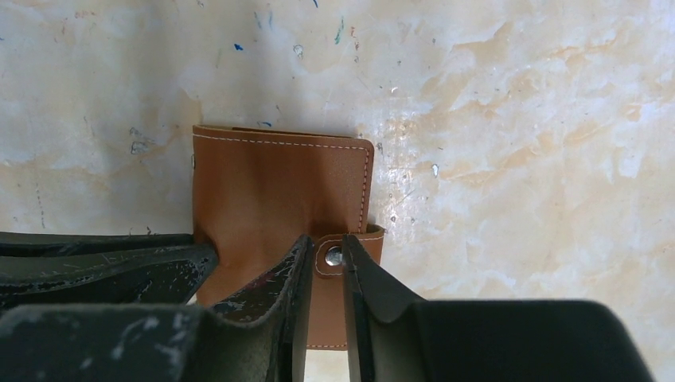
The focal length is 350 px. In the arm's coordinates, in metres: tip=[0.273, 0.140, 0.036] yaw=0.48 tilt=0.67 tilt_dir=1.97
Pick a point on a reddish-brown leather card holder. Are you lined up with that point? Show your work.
Reddish-brown leather card holder: at (282, 187)
Spot straight below the gripper: (327, 231)
Offset right in the picture ≈ -0.021 m
Offset up in the picture ≈ 0.021 m
Picture right, in the arm's axes = (cos(yaw), sin(yaw)) = (cos(0.48), sin(0.48)) = (0.887, 0.462)
Picture up, in the arm's axes = (-sin(yaw), cos(yaw)) = (-0.462, 0.887)
Move = offset right × picture right + offset up × picture up = -0.021 × (0.887, 0.462) + 0.021 × (-0.462, 0.887) = (-0.028, 0.009) m
New position = tip + move = (0.273, 0.140) + (-0.028, 0.009) = (0.245, 0.149) m
Length of the move = √((-0.028)² + 0.009²) = 0.029 m
Lined up (within 0.02 m)? 0.029 ≥ 0.02, so no
